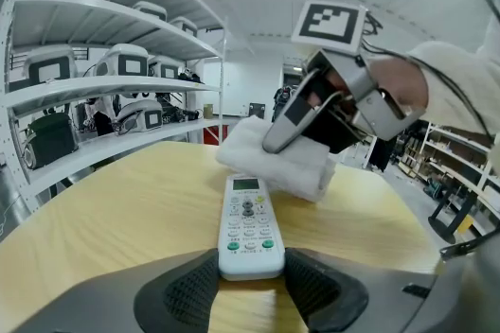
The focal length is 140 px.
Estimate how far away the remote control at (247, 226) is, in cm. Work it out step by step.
Real size ≈ 4.6 cm
Edge pixels: (220, 228), (277, 225)
Size in the image = √((277 - 220)² + (228 - 225)²) = 57 px
Distance from the camera = focal length · real size / size in the image = 140 · 4.6 / 57 = 11.3 cm
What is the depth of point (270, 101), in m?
4.55
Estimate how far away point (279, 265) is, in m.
0.10
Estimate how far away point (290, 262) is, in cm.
9.2
